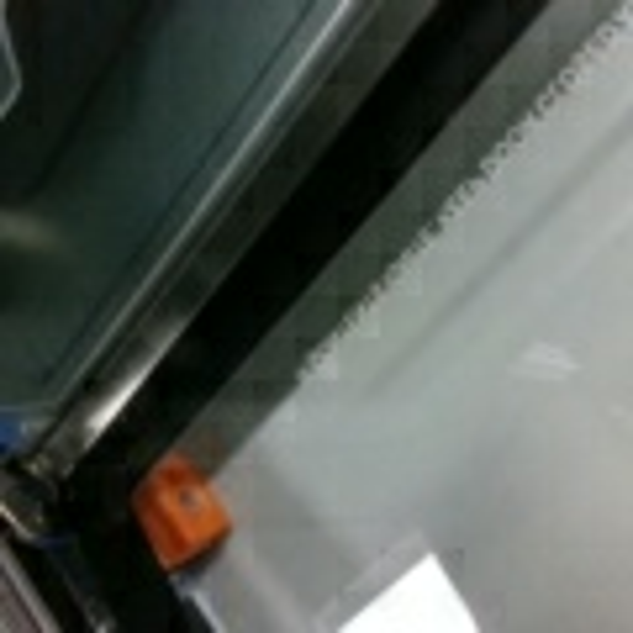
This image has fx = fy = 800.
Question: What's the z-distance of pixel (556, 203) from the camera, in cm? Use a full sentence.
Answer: From where the picture was taken, pixel (556, 203) is about 16.7 cm away.

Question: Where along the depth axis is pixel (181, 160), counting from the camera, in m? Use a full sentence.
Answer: Pixel (181, 160) sits 0.184 m from the camera.

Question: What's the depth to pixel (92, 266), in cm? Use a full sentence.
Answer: The depth of pixel (92, 266) is 20.1 cm.

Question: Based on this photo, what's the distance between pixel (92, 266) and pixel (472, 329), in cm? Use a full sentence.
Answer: Measured in 3D, the distance from pixel (92, 266) to pixel (472, 329) is 9.6 cm.

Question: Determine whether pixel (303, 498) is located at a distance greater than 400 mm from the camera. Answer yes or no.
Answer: No.

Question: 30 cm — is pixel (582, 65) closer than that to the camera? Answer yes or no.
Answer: Yes.

